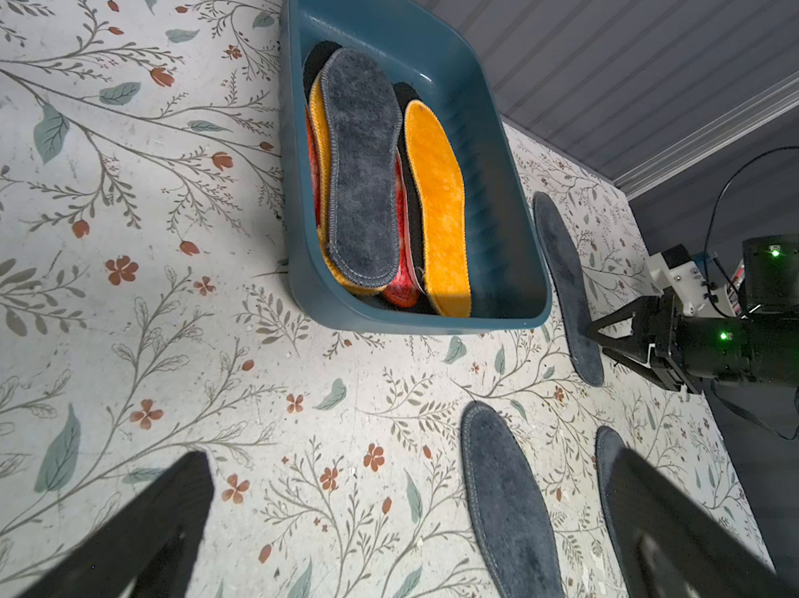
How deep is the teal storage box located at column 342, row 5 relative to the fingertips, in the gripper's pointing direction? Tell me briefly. Estimated 43.0 centimetres.
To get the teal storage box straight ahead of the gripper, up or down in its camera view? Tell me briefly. Move the hand up.
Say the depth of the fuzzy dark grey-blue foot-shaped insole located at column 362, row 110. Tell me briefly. Roughly 35.8 centimetres from the viewpoint.
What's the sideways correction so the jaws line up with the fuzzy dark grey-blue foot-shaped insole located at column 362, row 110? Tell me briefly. From here, 4.0 centimetres left.
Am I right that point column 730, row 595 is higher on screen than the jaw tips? No.
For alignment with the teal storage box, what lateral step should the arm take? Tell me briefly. 7.0 centimetres left.
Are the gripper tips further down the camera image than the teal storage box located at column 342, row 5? Yes.
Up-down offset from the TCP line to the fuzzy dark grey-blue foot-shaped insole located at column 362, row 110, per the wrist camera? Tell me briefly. 2.3 centimetres up.
